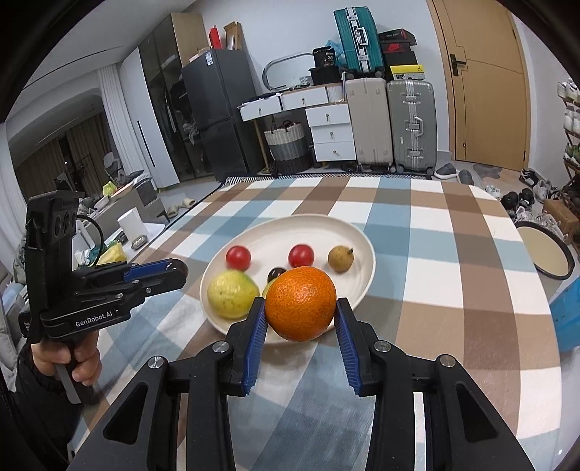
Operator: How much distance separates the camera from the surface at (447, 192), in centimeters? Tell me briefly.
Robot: Estimated at 36.2 centimeters.
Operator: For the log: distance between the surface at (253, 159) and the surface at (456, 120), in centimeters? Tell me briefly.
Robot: Roughly 213.6 centimeters.
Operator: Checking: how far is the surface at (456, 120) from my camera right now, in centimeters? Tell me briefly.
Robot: 145.2 centimeters, roughly.
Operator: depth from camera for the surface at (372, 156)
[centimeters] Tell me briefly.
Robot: It's 166.3 centimeters away.
